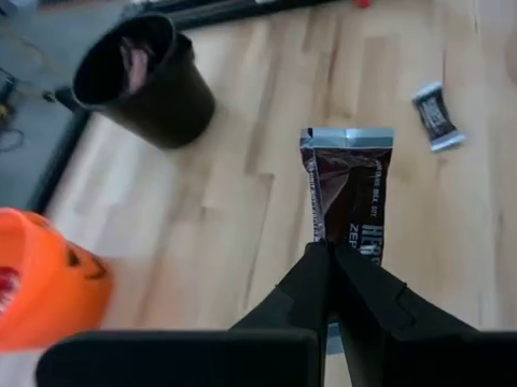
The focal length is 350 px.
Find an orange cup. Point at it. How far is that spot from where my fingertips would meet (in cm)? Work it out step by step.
Where the fingertips would meet: at (331, 257), depth ≈ 11.0 cm
Orange cup: at (31, 284), depth ≈ 30.6 cm
Ahead = object depth − fingertip depth = 30.6 − 11.0 = 19.6 cm
Right of the fingertips ≈ -24.8 cm
Down from the fingertips ≈ 5.9 cm
Distance = √(ahead² + right² + down²) = √(19.6² + (-24.8)² + 5.9²) = 32.2 cm
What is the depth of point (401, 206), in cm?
33.8
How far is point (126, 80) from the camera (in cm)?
46.6
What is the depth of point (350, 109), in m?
0.408
